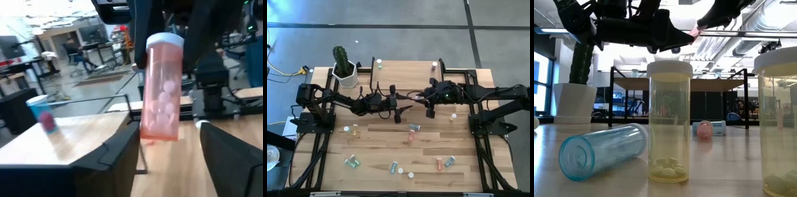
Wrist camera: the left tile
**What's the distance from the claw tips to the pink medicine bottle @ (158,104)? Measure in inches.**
0.8

